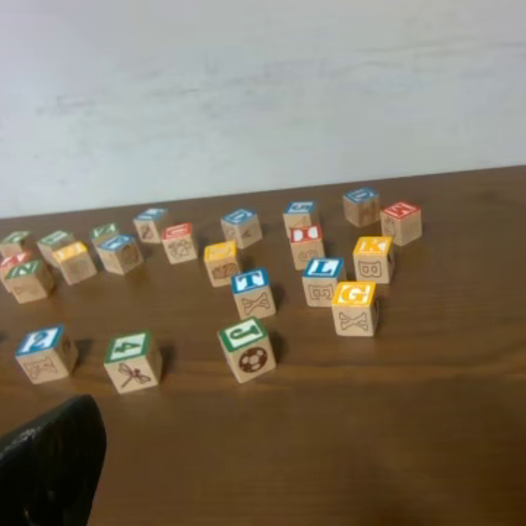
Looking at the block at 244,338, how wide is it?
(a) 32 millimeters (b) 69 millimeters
(a)
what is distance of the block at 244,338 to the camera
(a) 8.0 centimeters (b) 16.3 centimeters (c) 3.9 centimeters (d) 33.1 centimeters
(d)
